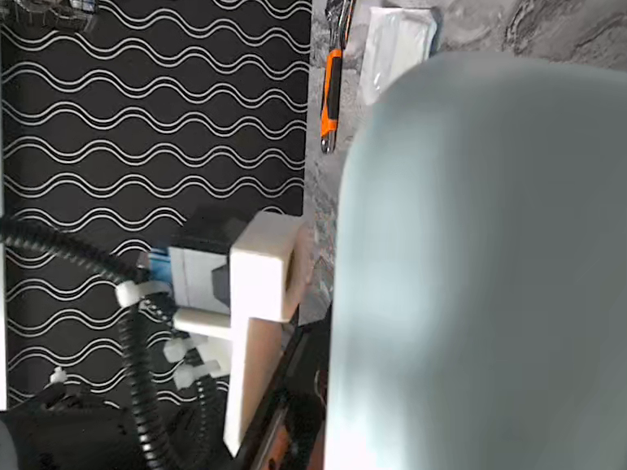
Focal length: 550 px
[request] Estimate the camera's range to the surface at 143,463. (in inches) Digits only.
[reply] 10.0
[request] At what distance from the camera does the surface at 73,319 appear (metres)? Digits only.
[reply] 0.757
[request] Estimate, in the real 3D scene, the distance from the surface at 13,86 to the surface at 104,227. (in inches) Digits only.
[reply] 7.5
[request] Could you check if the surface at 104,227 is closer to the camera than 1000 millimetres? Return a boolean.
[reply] True
